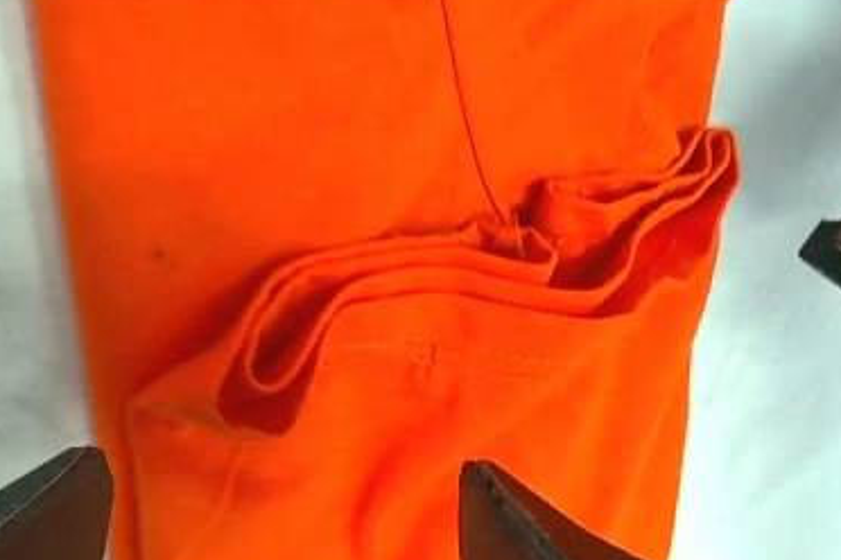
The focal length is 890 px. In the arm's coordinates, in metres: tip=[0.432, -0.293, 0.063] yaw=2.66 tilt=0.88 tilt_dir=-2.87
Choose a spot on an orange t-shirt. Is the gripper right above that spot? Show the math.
Orange t-shirt: pixel (396, 179)
Going straight down, the gripper lands at: (205, 438)
Error right in the image ≈ 0.057 m
Error up in the image ≈ 0.042 m
Image right, in the arm's axes = (cos(yaw), sin(yaw)) = (cos(2.66), sin(2.66)) = (-0.886, 0.463)
Image up, in the arm's axes = (-sin(yaw), cos(yaw)) = (-0.463, -0.886)
Move = error right × image right + error up × image up = 0.057 × (-0.886, 0.463) + 0.042 × (-0.463, -0.886) = (-0.070, -0.011) m
Goal = tip + move = (0.432, -0.293) + (-0.070, -0.011) = (0.362, -0.304) m
Distance to move = √((-0.070)² + (-0.011)²) = 0.071 m
Lined up (within 0.02 m)? 0.071 ≥ 0.02, so no
